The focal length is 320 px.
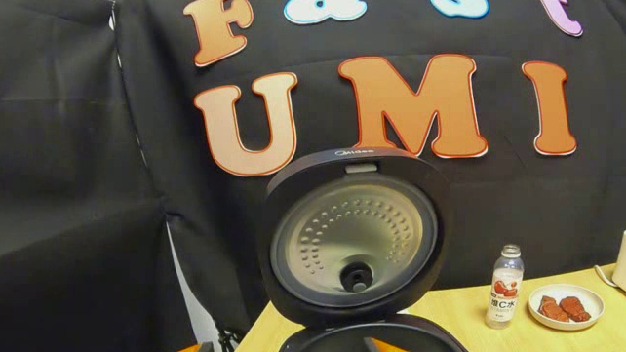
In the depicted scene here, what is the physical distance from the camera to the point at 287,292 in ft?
1.160

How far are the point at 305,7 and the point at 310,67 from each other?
0.739 feet

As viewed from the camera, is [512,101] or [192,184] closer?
[512,101]

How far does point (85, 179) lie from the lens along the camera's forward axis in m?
0.661

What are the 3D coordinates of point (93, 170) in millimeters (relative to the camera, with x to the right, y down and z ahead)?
(-591, -40, 696)

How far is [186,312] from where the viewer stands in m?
0.937

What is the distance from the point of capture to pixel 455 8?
2.220ft

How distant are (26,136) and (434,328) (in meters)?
0.914

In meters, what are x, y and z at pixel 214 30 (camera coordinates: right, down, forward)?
(-0.284, -0.521, 0.834)

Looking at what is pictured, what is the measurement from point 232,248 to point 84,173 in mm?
540

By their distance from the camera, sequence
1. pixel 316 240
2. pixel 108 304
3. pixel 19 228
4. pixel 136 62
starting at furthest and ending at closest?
pixel 136 62 > pixel 108 304 > pixel 19 228 > pixel 316 240

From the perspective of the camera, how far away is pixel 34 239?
1.509ft

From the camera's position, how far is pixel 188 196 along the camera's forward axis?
936 millimetres

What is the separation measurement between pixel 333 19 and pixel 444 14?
0.302m

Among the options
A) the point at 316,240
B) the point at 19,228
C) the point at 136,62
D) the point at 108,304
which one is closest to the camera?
the point at 316,240

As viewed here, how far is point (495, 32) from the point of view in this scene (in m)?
0.655

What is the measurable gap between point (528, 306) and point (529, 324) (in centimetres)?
5.0

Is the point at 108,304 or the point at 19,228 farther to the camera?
the point at 108,304

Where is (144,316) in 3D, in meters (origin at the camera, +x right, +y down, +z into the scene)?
(-0.494, 0.460, 0.732)

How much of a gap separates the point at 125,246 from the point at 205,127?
461mm

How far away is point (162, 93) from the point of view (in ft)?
2.974

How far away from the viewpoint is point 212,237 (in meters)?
0.966
